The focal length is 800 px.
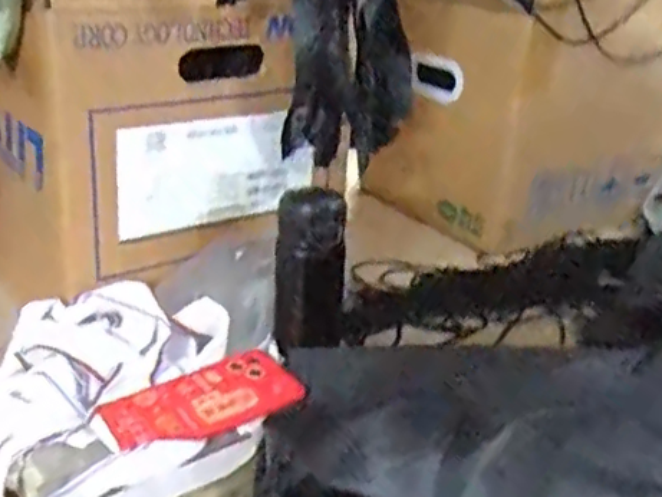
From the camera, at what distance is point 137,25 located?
0.622m

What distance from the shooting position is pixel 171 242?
73.1 cm

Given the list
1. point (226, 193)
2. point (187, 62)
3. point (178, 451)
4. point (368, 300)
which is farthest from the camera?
point (368, 300)

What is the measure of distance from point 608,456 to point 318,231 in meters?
0.288

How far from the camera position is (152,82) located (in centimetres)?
65.5

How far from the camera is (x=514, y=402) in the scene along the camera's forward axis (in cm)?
66.1

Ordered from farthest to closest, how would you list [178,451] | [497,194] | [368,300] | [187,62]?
1. [497,194]
2. [368,300]
3. [187,62]
4. [178,451]

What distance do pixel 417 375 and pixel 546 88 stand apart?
0.376 m

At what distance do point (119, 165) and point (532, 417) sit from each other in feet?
1.300

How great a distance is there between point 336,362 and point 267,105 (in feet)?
0.790

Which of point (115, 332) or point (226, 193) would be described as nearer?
point (115, 332)

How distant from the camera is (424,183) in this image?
1036 mm

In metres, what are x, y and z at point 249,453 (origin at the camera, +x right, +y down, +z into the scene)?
(-0.063, 0.157, 0.615)

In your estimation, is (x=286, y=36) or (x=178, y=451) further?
(x=286, y=36)

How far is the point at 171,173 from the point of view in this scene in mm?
705

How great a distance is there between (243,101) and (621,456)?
16.70 inches

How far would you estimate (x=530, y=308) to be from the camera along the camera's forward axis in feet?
2.844

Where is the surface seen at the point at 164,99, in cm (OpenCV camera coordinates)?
(-14.0, -12.5, 67.0)

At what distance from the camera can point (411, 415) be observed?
65.2cm

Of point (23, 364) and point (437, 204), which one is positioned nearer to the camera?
point (23, 364)

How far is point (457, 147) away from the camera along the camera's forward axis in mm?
993

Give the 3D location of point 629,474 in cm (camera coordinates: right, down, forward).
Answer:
(21.7, 16.4, 59.1)

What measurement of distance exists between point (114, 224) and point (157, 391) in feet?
0.487
